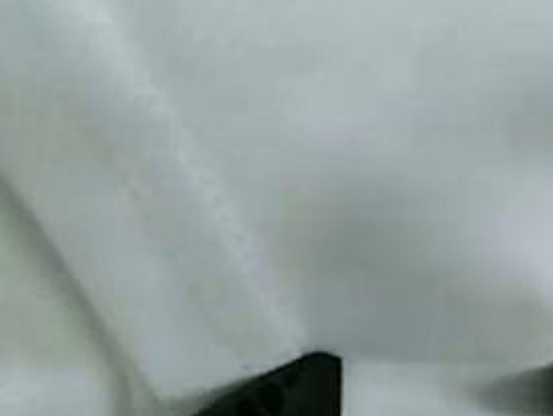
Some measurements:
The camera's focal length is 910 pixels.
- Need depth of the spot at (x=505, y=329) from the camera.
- 14.1cm
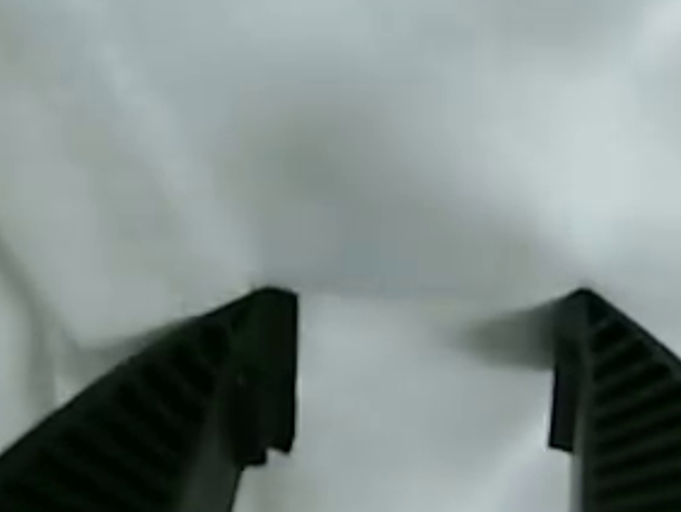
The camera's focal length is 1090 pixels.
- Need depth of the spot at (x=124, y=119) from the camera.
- 12.0cm
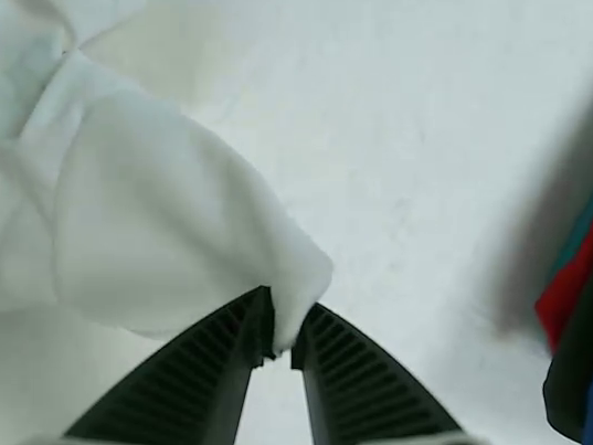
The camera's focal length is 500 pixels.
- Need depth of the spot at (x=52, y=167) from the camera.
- 20.9cm
